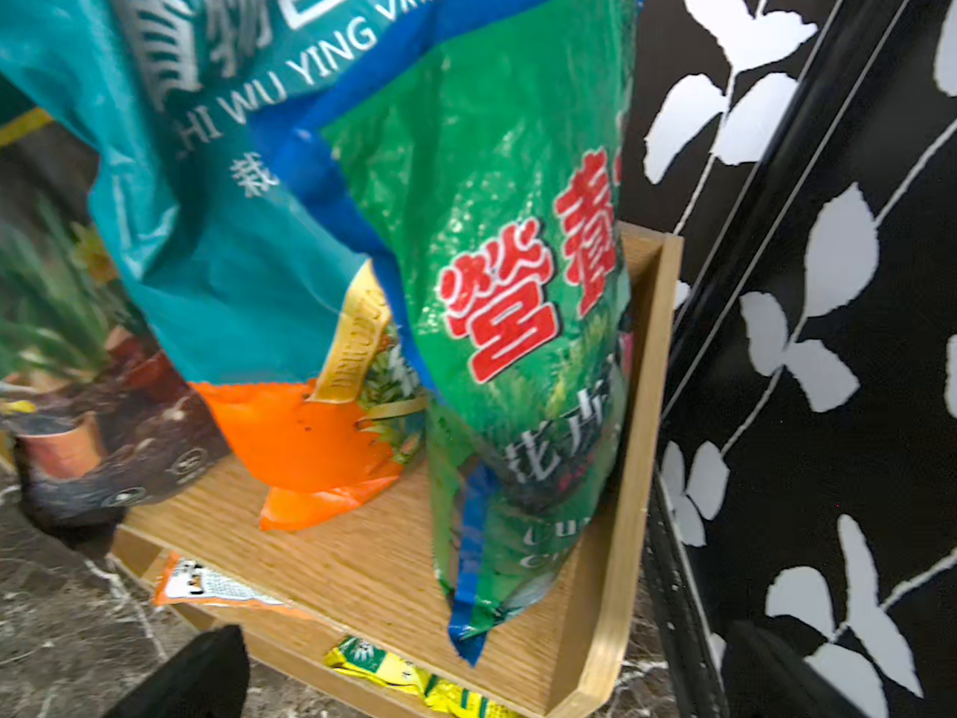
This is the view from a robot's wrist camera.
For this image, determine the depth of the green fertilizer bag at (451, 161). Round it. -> Depth: 10cm.
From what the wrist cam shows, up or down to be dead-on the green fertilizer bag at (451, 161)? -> Head up to aim at the green fertilizer bag at (451, 161).
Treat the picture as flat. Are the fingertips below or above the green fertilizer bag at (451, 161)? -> The fingertips appear below the green fertilizer bag at (451, 161) in the picture.
